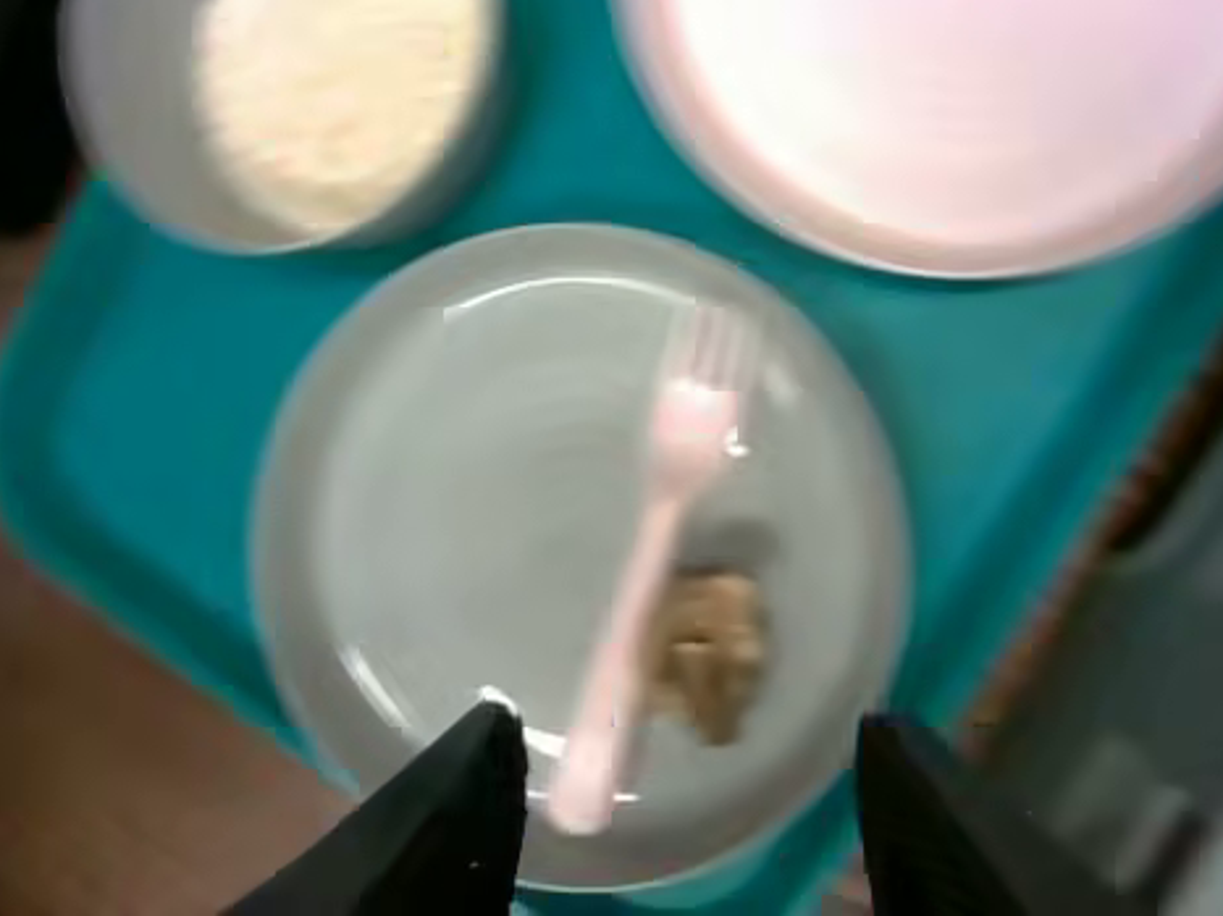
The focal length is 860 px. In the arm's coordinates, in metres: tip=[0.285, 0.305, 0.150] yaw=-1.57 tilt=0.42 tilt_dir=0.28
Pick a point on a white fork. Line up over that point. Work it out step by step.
White fork: at (646, 562)
Going straight down, the gripper lands at: (755, 548)
Error right in the image ≈ -0.031 m
Error up in the image ≈ -0.005 m
Image right, in the arm's axes = (cos(yaw), sin(yaw)) = (cos(-1.57), sin(-1.57)) = (0.001, -1.000)
Image up, in the arm's axes = (-sin(yaw), cos(yaw)) = (1.000, 0.001)
Move = error right × image right + error up × image up = -0.031 × (0.001, -1.000) + (-0.005) × (1.000, 0.001) = (-0.005, 0.031) m
Target = tip + move = (0.285, 0.305) + (-0.005, 0.031) = (0.280, 0.336) m
Distance to move = √((-0.005)² + 0.031²) = 0.031 m
Lined up already (within 0.02 m)? 0.031 ≥ 0.02, so no
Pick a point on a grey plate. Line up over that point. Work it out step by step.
Grey plate: at (436, 499)
Going straight down, the gripper lands at: (755, 548)
Error right in the image ≈ -0.098 m
Error up in the image ≈ 0.011 m
Image right, in the arm's axes = (cos(yaw), sin(yaw)) = (cos(-1.57), sin(-1.57)) = (0.001, -1.000)
Image up, in the arm's axes = (-sin(yaw), cos(yaw)) = (1.000, 0.001)
Move = error right × image right + error up × image up = -0.098 × (0.001, -1.000) + 0.011 × (1.000, 0.001) = (0.011, 0.098) m
Target = tip + move = (0.285, 0.305) + (0.011, 0.098) = (0.296, 0.403) m
Distance to move = √(0.011² + 0.098²) = 0.099 m
Lined up already (within 0.02 m)? 0.099 ≥ 0.02, so no
